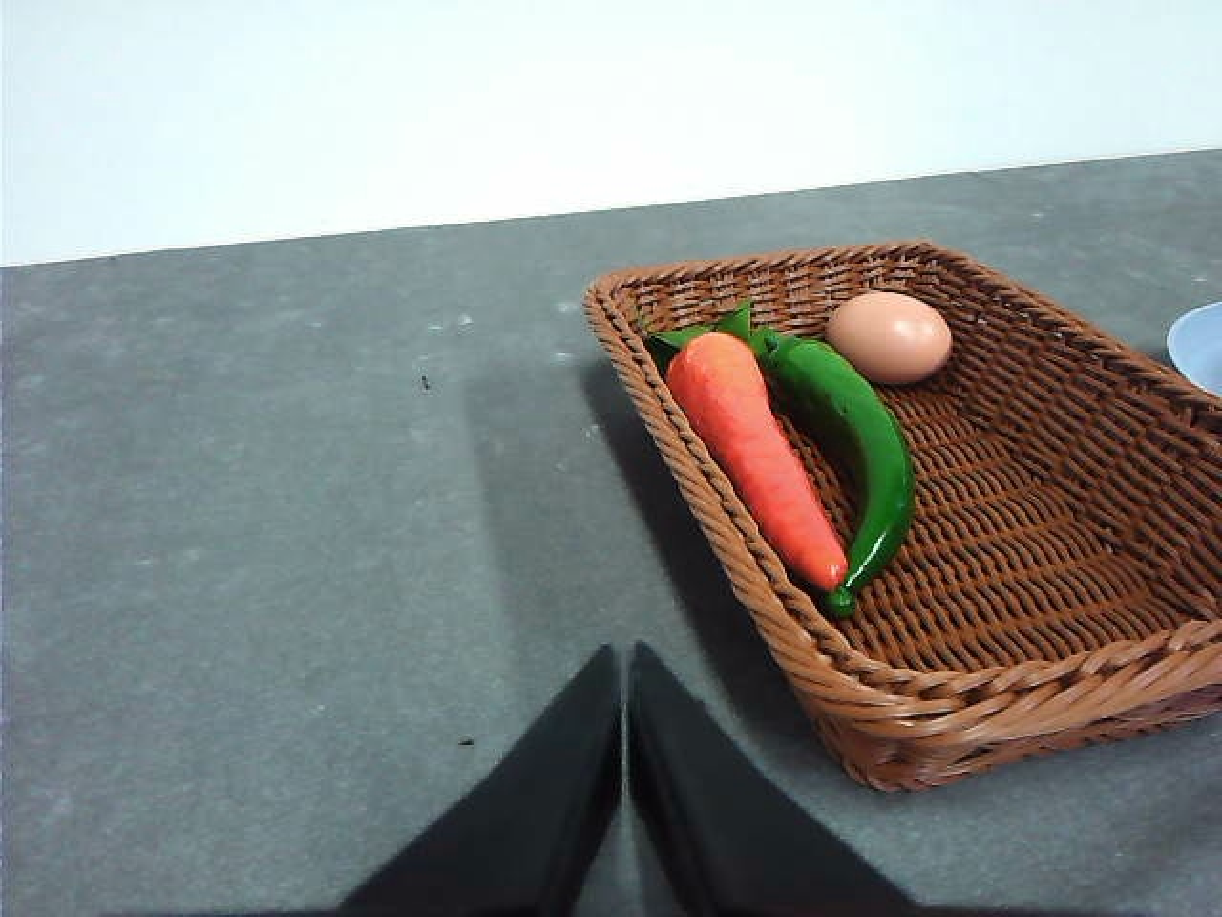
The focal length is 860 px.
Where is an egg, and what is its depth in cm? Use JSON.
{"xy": [890, 335], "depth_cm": 41.1}
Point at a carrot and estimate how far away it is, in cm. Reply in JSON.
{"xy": [757, 453], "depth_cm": 32.1}
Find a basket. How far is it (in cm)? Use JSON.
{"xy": [993, 688], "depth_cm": 19.4}
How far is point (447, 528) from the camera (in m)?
0.362
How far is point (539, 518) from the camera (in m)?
0.366
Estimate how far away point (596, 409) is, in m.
0.446
